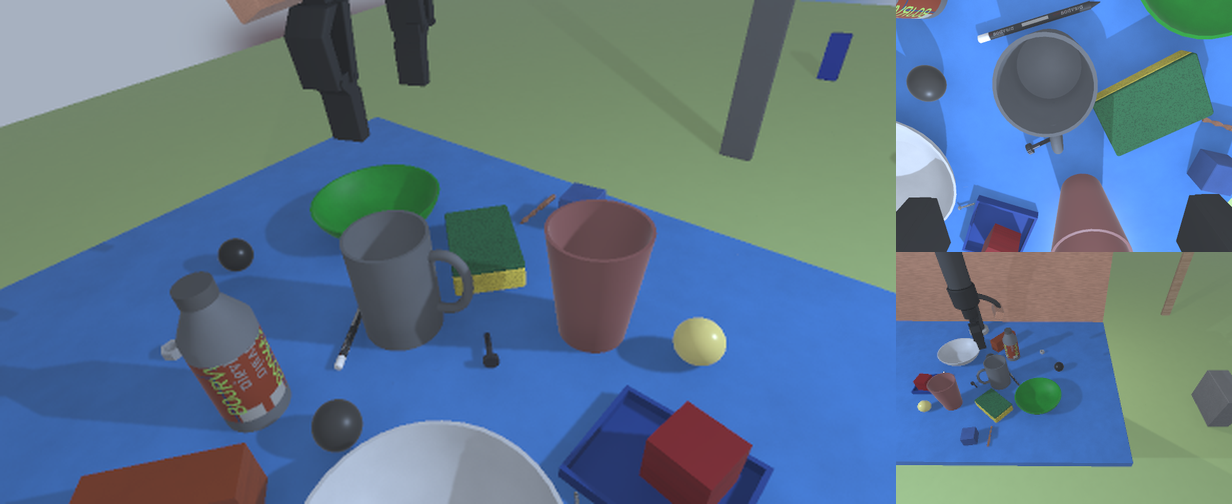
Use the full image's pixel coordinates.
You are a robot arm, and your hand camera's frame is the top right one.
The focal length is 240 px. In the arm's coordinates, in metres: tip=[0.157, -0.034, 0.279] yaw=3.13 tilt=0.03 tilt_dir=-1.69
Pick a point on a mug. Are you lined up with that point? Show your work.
Mug: pixel (1045, 85)
Spot straight below the gripper: (1058, 85)
Offset right in the picture ≈ -0.015 m
Offset up in the picture ≈ 0.001 m
Picture right, in the arm's axes = (cos(yaw), sin(yaw)) = (cos(3.13), sin(3.13)) = (-1.000, 0.012)
Picture up, in the arm's axes = (-sin(yaw), cos(yaw)) = (-0.012, -1.000)
Move = offset right × picture right + offset up × picture up = -0.015 × (-1.000, 0.012) + 0.001 × (-0.012, -1.000) = (0.015, -0.001) m
New position = tip + move = (0.157, -0.034) + (0.015, -0.001) = (0.172, -0.035) m
Length of the move = √(0.015² + (-0.001)²) = 0.015 m
Lined up (within 0.02 m)? 0.015 < 0.02, so yes
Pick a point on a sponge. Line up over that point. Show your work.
Sponge: pixel (1154, 102)
Spot straight below the gripper: (1058, 85)
Offset right in the picture ≈ 0.103 m
Offset up in the picture ≈ -0.014 m
Picture right, in the arm's axes = (cos(yaw), sin(yaw)) = (cos(3.13), sin(3.13)) = (-1.000, 0.012)
Picture up, in the arm's axes = (-sin(yaw), cos(yaw)) = (-0.012, -1.000)
Move = offset right × picture right + offset up × picture up = 0.103 × (-1.000, 0.012) + (-0.014) × (-0.012, -1.000) = (-0.103, 0.015) m
New position = tip + move = (0.157, -0.034) + (-0.103, 0.015) = (0.054, -0.019) m
Length of the move = √((-0.103)² + 0.015²) = 0.104 m
Lined up already (within 0.02 m)? 0.104 ≥ 0.02, so no
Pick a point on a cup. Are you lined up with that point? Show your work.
Cup: pixel (1088, 247)
Spot straight below the gripper: (1058, 85)
Offset right in the picture ≈ 0.034 m
Offset up in the picture ≈ -0.190 m
Picture right, in the arm's axes = (cos(yaw), sin(yaw)) = (cos(3.13), sin(3.13)) = (-1.000, 0.012)
Picture up, in the arm's axes = (-sin(yaw), cos(yaw)) = (-0.012, -1.000)
Move = offset right × picture right + offset up × picture up = 0.034 × (-1.000, 0.012) + (-0.190) × (-0.012, -1.000) = (-0.032, 0.190) m
New position = tip + move = (0.157, -0.034) + (-0.032, 0.190) = (0.125, 0.156) m
Length of the move = √((-0.032)² + 0.190²) = 0.193 m
Lined up (within 0.02 m)? 0.193 ≥ 0.02, so no
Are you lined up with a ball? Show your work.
Ball: pixel (926, 83)
Spot straight below the gripper: (1058, 85)
Offset right in the picture ≈ -0.137 m
Offset up in the picture ≈ 0.013 m
Picture right, in the arm's axes = (cos(yaw), sin(yaw)) = (cos(3.13), sin(3.13)) = (-1.000, 0.012)
Picture up, in the arm's axes = (-sin(yaw), cos(yaw)) = (-0.012, -1.000)
Move = offset right × picture right + offset up × picture up = -0.137 × (-1.000, 0.012) + 0.013 × (-0.012, -1.000) = (0.137, -0.015) m
New position = tip + move = (0.157, -0.034) + (0.137, -0.015) = (0.294, -0.049) m
Length of the move = √(0.137² + (-0.015)²) = 0.138 m
Lined up (within 0.02 m)? 0.138 ≥ 0.02, so no
